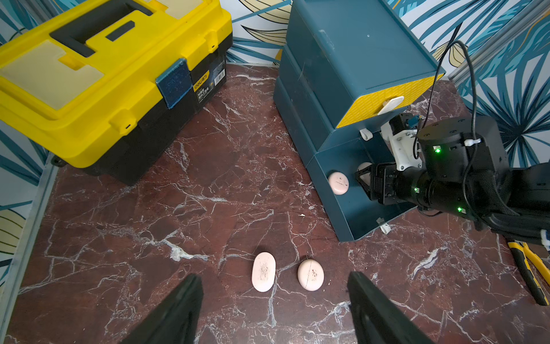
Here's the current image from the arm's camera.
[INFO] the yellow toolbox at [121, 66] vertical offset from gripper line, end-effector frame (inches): up 3.5
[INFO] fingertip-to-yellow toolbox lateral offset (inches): left 8.2
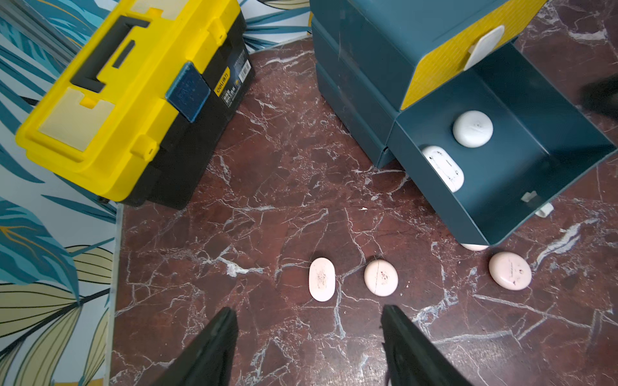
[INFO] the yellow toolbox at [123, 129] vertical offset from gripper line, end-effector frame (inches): up 1.2
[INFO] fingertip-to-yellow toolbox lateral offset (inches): left 9.3
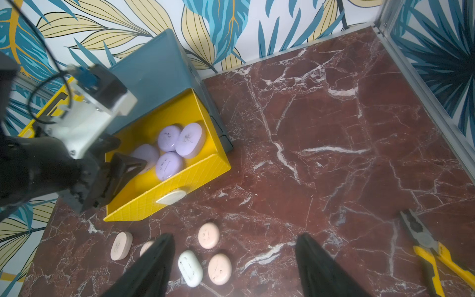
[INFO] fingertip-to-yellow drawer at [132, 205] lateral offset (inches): left 5.6
